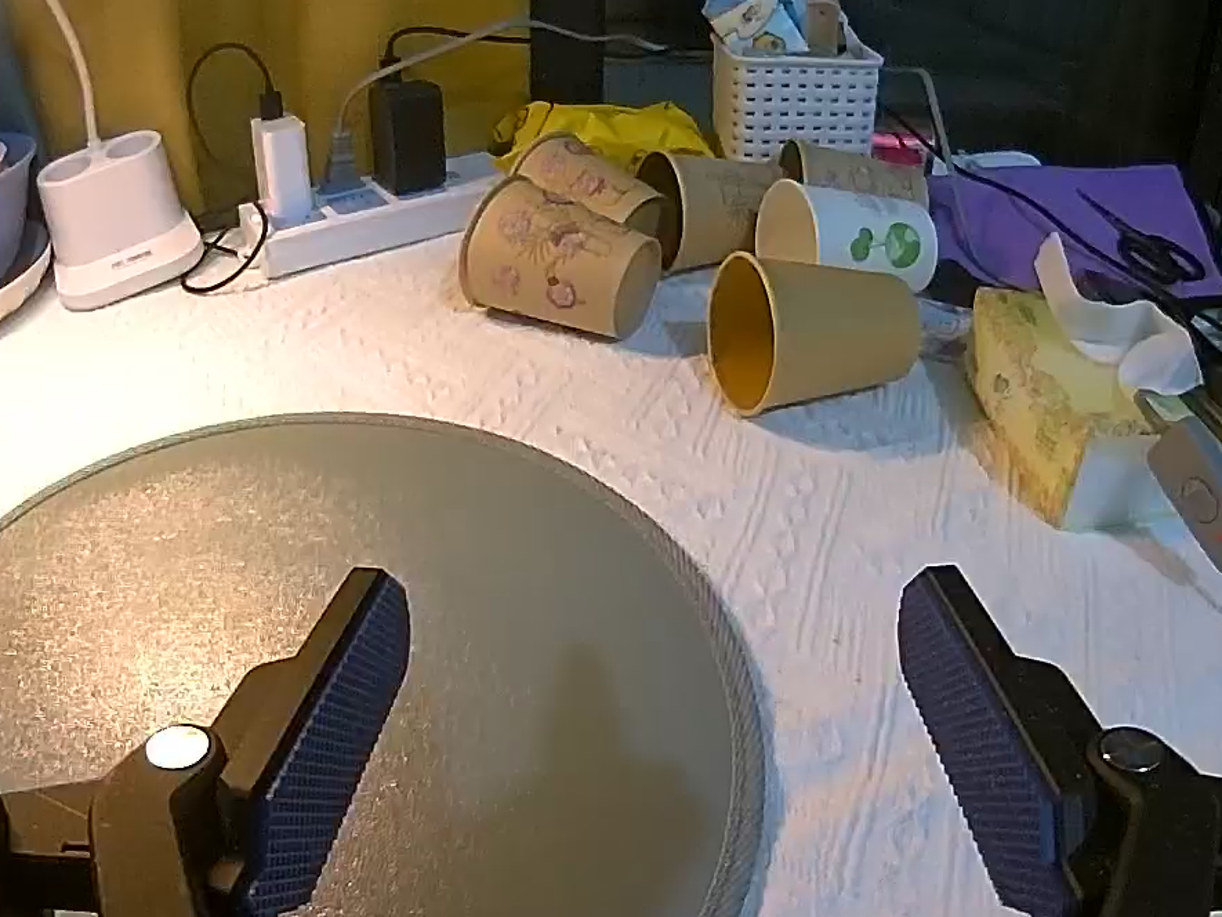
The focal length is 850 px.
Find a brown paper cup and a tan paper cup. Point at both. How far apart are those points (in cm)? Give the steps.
Brown paper cup: pixel (790, 329), depth ≈ 34.2 cm
Tan paper cup: pixel (714, 198), depth ≈ 46.6 cm
Difference across the image ≈ 8.0 cm
Depth difference = 46.6 - 34.2 = 12.4 cm
Distance = √(difference across the image² + depth difference²) = √(8.0² + 12.4²) = 14.8 cm
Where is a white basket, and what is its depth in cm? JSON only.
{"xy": [768, 98], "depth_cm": 51.4}
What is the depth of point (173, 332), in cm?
42.0
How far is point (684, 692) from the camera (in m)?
0.249
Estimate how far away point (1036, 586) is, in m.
0.287
